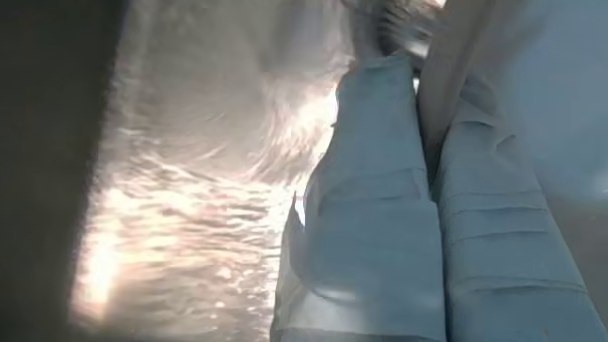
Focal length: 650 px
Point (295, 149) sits 0.492 meters from the camera.
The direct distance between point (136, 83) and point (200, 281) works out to 0.158 meters.
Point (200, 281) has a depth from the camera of 0.487 meters.
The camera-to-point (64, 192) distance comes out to 0.486 meters.
